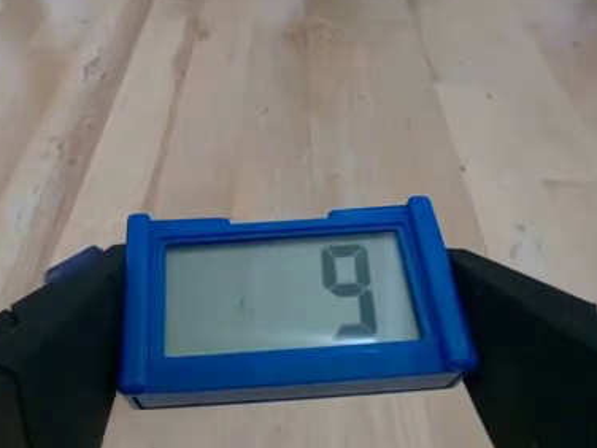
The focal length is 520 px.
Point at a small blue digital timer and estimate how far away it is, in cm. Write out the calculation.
Pixel: (281, 297)
Endpoints: (124, 313), (456, 291)
Size in the image = sqrt((456 - 124)^2 + (313 - 291)^2) = 333 px
True size: about 6.0 cm
Depth = focal length * true size / size in the image = 520 * 6.0 / 333 = 9.4 cm
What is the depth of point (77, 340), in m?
0.076
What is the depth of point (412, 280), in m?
0.094
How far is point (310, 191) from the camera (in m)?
0.312
